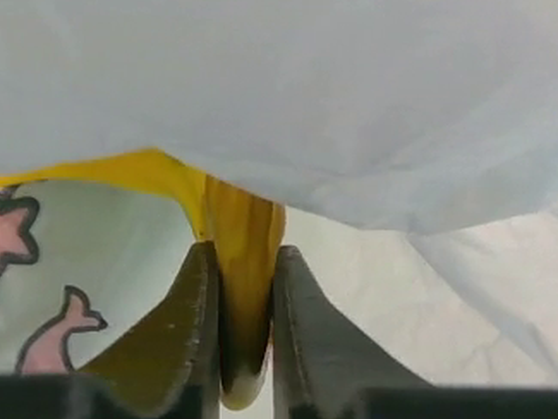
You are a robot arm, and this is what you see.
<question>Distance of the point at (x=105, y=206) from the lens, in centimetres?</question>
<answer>Approximately 21.8 centimetres</answer>
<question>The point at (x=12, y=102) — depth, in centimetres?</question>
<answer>Approximately 19.5 centimetres</answer>
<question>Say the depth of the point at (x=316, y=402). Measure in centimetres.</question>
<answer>Approximately 6.8 centimetres</answer>
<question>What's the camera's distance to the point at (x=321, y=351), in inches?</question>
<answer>Approximately 3.5 inches</answer>
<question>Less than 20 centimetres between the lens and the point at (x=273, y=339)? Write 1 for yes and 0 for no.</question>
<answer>1</answer>
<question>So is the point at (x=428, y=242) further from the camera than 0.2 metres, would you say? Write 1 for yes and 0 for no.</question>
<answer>1</answer>
